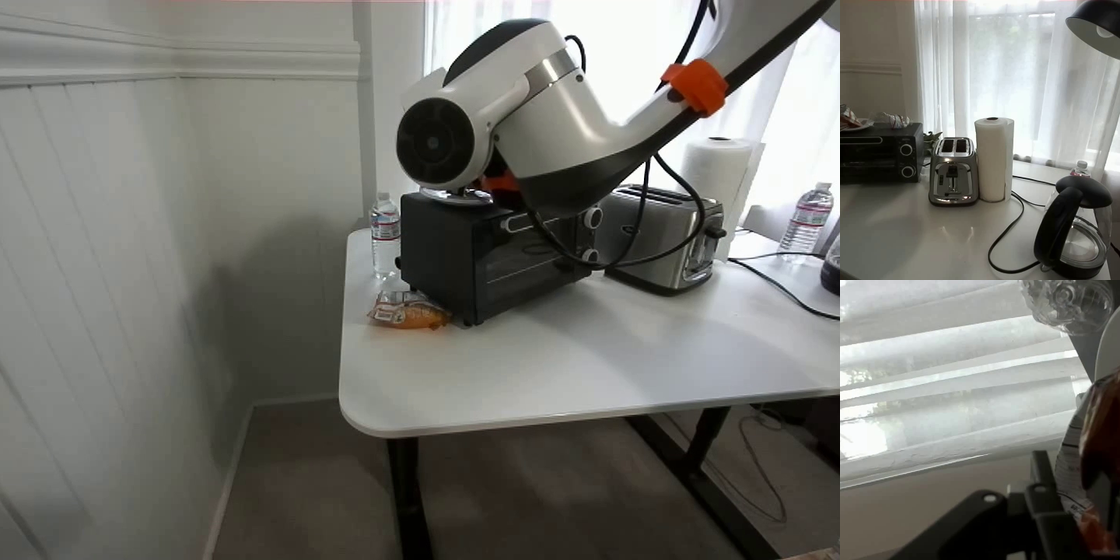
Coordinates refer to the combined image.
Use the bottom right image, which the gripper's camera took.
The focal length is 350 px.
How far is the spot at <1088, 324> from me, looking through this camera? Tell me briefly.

Roughly 27.3 cm.

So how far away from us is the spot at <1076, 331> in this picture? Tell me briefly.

Depth: 28.5 cm.

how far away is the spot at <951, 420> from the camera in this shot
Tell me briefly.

Approximately 76.2 cm.

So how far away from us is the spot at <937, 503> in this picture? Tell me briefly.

Somewhere near 74.7 cm.

